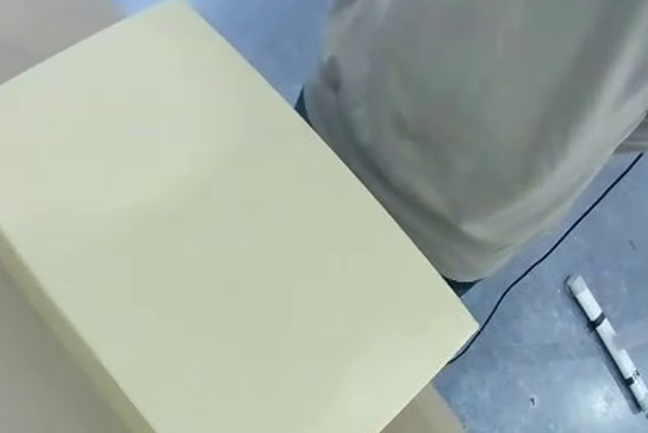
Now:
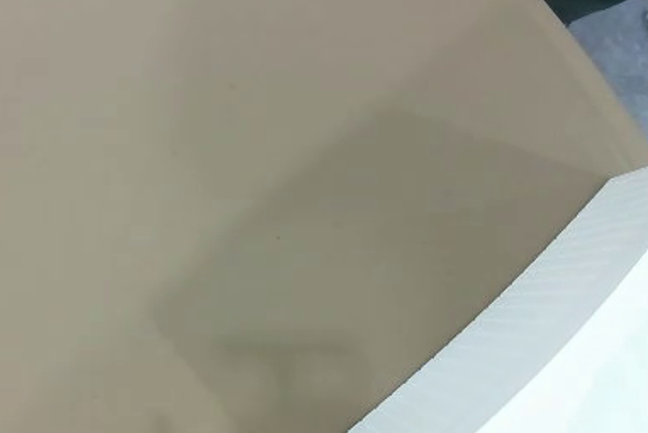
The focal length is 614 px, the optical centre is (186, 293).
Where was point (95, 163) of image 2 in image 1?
out of view
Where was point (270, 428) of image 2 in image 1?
out of view
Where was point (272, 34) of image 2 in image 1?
hidden
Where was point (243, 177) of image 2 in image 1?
out of view
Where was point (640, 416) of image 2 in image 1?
out of view
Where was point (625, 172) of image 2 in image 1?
out of view
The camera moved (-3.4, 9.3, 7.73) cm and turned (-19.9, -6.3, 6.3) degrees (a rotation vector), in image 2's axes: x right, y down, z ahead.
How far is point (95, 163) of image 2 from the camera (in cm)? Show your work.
Match in image 1: out of view, so can't triangulate
Depth by eye ≈ 38.5 cm
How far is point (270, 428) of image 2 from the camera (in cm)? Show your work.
Match in image 1: out of view, so can't triangulate
Depth by eye ≈ 39.1 cm
